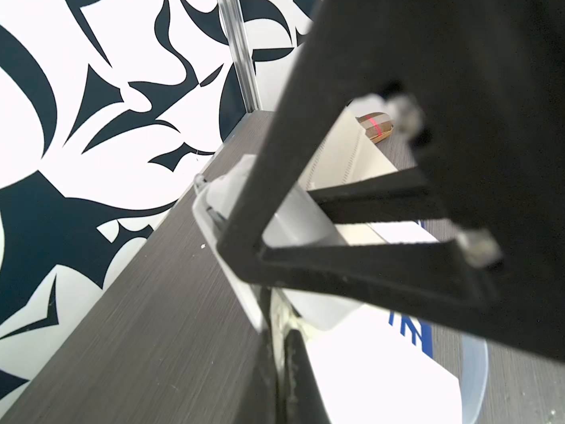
> Looking at this photo, is the surface at (282, 285) or the surface at (171, 111) farther from where the picture was taken?
the surface at (171, 111)
> Report the depth value at the surface at (79, 244). Answer in inches.
14.9 inches
> Ranking the surface at (497, 401) and the surface at (236, 10) by distance from the camera, which comes out farther?
the surface at (236, 10)
> What distance separates the surface at (48, 308) from the camera? Answer in inches.
13.9 inches
> What is the distance between the camera and the surface at (96, 48)? Answer in inches.
14.1 inches
> How far would I have to move to get from the surface at (171, 111) to the surface at (282, 285) in a straight line? Answer in inches.
20.0 inches
